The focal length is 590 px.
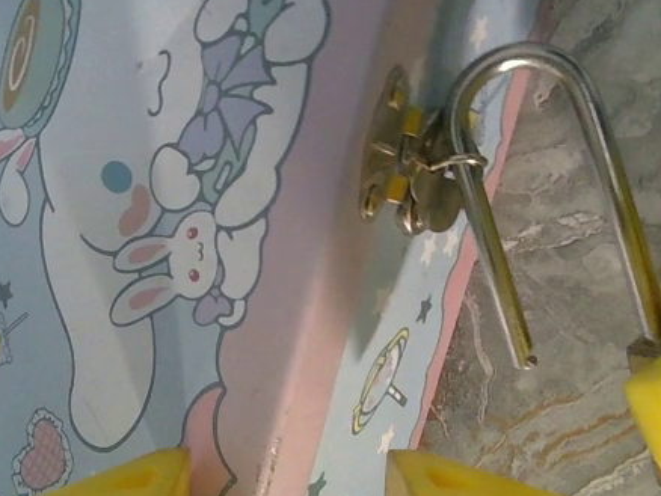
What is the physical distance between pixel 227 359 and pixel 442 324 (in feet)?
0.213

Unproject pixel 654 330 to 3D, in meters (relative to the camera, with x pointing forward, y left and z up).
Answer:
(0.098, -0.052, -0.013)

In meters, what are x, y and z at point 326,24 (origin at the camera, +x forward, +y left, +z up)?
(0.080, 0.001, 0.030)

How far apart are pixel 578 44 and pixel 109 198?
0.106 m

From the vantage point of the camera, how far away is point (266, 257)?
84 mm

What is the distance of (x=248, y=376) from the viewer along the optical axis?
85mm

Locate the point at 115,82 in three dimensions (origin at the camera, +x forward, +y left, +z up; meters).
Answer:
(0.102, 0.038, 0.029)

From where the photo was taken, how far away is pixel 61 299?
0.109 meters

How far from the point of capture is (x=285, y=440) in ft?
0.277

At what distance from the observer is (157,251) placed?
0.095 meters

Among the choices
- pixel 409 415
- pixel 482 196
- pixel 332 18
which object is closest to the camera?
pixel 332 18

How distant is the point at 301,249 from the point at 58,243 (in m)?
0.055

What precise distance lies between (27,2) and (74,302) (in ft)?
0.201

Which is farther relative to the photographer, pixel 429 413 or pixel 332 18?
pixel 429 413

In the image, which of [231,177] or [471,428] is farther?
[471,428]

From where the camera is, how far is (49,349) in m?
0.110

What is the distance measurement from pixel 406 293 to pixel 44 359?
71 millimetres

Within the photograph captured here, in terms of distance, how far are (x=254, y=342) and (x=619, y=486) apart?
0.299ft

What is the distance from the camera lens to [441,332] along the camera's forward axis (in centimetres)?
13.8

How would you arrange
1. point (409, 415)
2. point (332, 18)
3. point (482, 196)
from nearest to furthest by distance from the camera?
point (332, 18)
point (482, 196)
point (409, 415)

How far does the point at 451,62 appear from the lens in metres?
0.099

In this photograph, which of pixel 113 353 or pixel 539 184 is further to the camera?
pixel 539 184

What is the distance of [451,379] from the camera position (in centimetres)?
14.6
